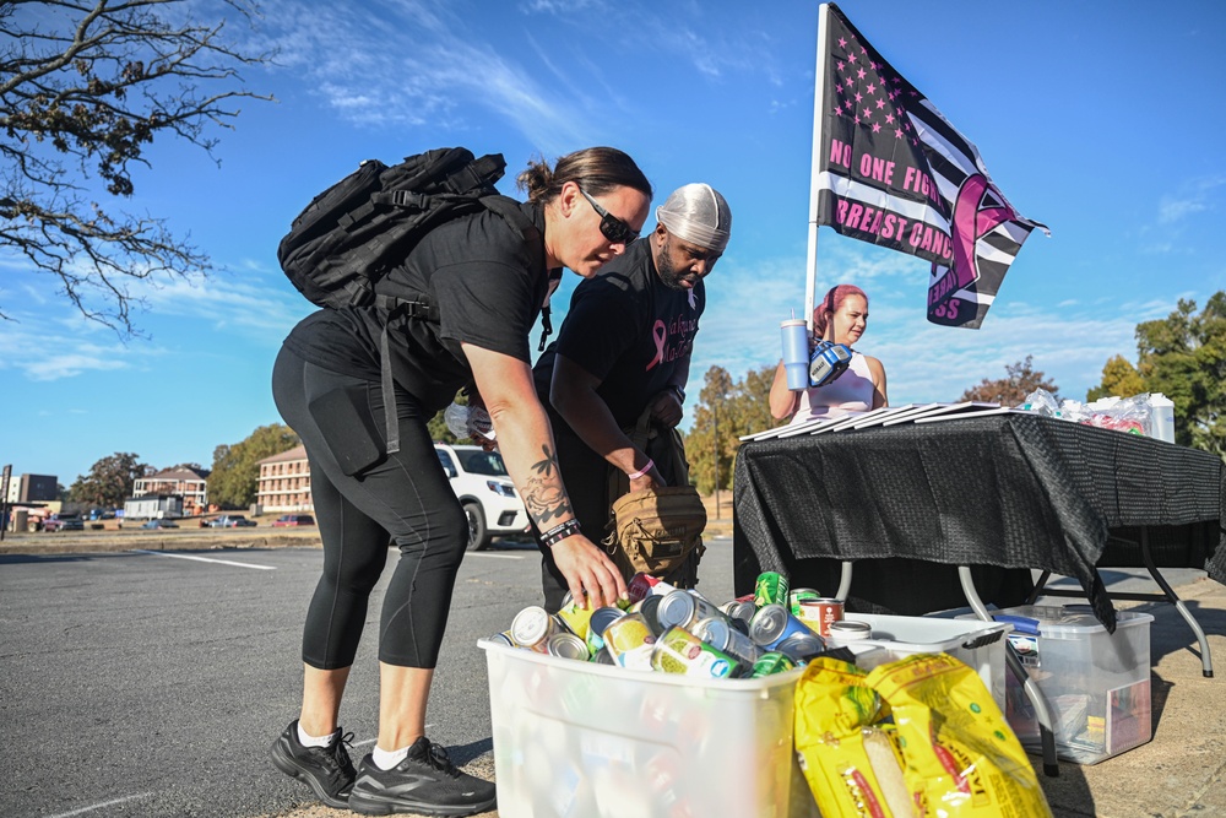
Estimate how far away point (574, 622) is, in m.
1.73
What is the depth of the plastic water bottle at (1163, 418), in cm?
343.9
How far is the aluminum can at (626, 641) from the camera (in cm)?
153.5
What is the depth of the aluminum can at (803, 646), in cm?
156.5
